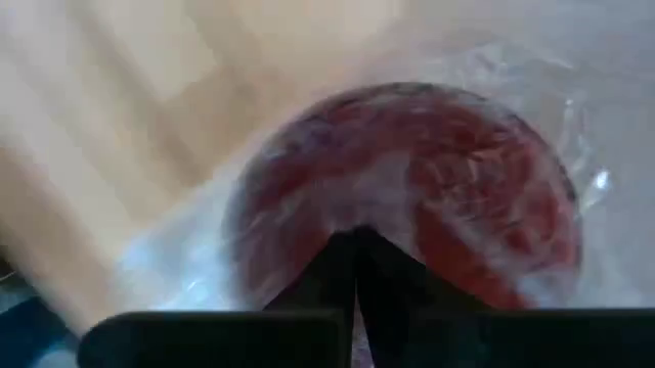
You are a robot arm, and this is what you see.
Report the depth value at the spot at pixel (143, 166). -> Roughly 177mm
The spot at pixel (403, 283) from the spot at pixel (593, 176), distance? -> Roughly 171mm
Find the distance between the spot at pixel (207, 291) and the camera. -> Roughly 197mm
